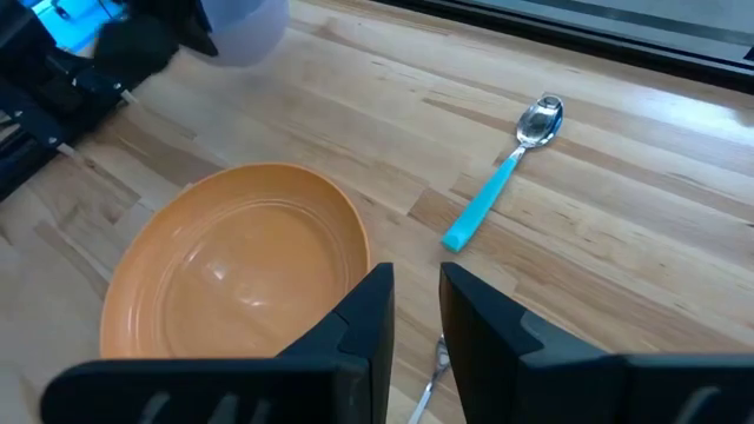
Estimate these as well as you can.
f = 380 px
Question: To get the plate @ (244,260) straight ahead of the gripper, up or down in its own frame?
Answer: down

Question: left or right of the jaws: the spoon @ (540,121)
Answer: right

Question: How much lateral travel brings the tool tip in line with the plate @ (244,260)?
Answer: 152 millimeters to the left

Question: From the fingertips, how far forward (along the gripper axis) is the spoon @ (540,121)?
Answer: about 301 millimeters

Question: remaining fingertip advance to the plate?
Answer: about 250 millimeters

